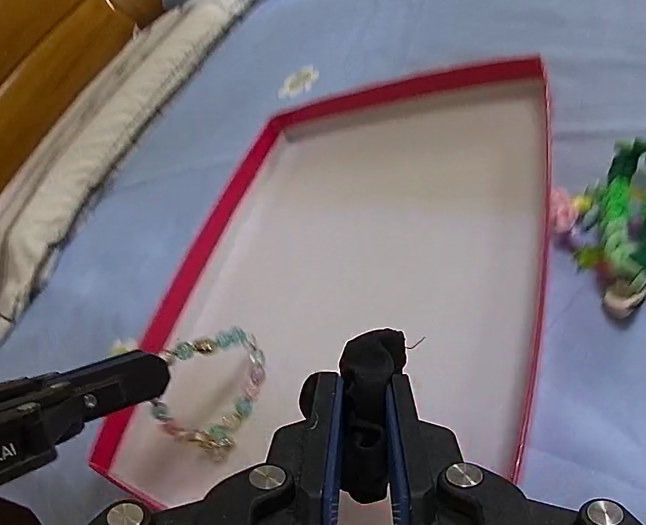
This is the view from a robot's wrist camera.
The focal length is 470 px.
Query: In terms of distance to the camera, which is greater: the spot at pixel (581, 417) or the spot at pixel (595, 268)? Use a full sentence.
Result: Looking at the spot at pixel (581, 417) and the spot at pixel (595, 268), the one further back is the spot at pixel (595, 268).
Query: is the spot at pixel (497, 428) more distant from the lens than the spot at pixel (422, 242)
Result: no
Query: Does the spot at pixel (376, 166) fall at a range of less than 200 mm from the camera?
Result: no
